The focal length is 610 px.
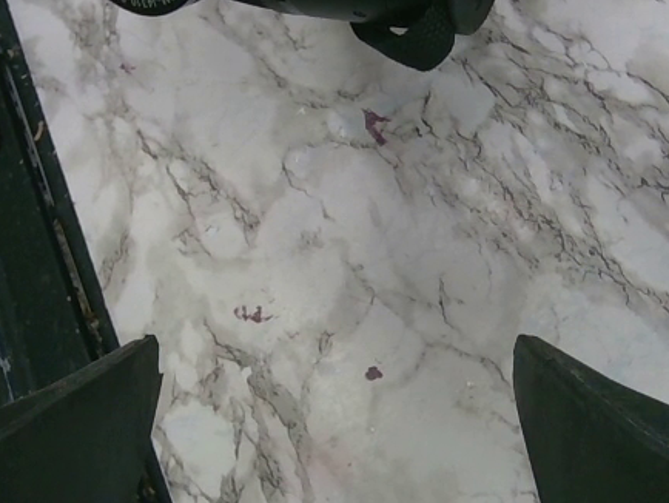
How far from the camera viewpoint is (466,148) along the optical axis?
341mm

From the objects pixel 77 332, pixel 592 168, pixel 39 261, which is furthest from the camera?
pixel 39 261

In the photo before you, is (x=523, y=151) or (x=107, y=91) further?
(x=107, y=91)

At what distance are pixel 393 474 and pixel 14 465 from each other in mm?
246

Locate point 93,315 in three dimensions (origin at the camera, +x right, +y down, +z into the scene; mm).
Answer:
(-159, 42, 403)

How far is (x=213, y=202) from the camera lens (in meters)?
0.392

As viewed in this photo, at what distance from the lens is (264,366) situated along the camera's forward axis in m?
0.349

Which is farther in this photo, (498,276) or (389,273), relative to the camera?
(389,273)

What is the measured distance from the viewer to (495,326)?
30.9 centimetres

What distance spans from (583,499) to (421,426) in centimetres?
21.6

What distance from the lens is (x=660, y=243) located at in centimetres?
29.2

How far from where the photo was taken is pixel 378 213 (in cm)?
35.0

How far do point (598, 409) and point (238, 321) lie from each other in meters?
0.288

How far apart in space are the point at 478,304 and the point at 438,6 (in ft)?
0.645

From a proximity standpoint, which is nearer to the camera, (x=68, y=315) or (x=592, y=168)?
(x=592, y=168)

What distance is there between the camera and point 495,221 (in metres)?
0.324

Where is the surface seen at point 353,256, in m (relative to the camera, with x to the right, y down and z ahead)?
(0.011, 0.003, 0.348)

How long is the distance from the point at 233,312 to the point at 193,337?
30 millimetres

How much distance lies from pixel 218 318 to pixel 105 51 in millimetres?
237

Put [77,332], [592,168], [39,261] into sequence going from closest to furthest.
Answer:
[592,168]
[77,332]
[39,261]

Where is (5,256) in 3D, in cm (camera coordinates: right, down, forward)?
(-23.7, 0.4, 44.1)

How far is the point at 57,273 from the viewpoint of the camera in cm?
42.1

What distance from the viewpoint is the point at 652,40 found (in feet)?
1.053
